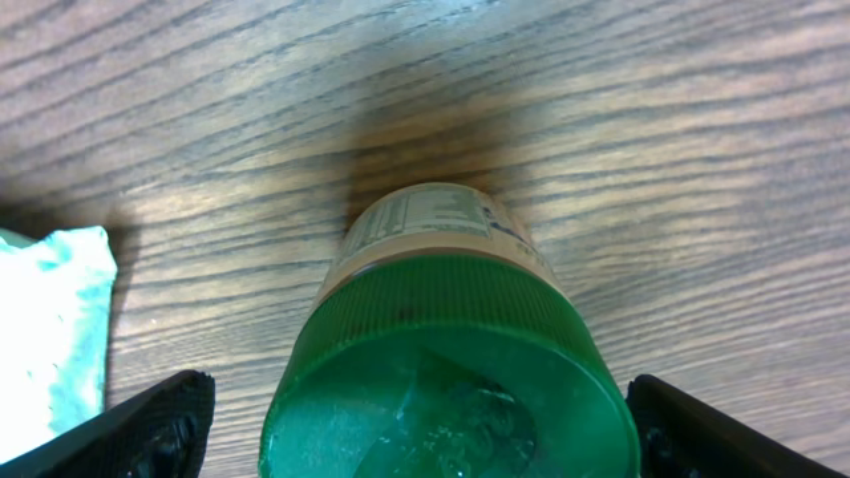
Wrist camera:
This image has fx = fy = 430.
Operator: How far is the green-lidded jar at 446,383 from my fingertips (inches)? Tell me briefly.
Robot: Right now, the green-lidded jar at 446,383 is 1.2 in from the gripper tips.
